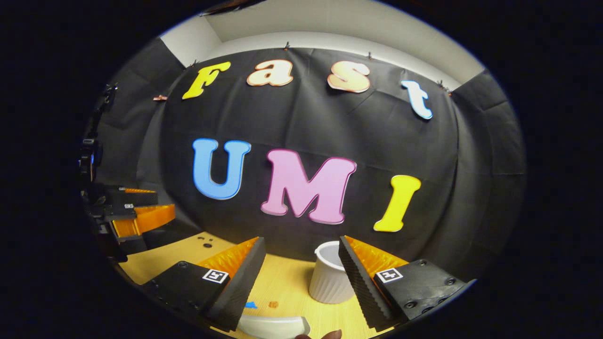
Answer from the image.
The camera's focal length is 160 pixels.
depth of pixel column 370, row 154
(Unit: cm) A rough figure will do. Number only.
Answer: 55
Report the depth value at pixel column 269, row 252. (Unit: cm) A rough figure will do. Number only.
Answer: 66
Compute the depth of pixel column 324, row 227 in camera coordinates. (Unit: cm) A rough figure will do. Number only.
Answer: 61
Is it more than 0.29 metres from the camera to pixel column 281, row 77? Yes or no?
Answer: yes
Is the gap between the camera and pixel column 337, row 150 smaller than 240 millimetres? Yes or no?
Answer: no
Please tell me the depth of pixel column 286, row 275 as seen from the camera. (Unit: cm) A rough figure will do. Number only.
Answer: 50
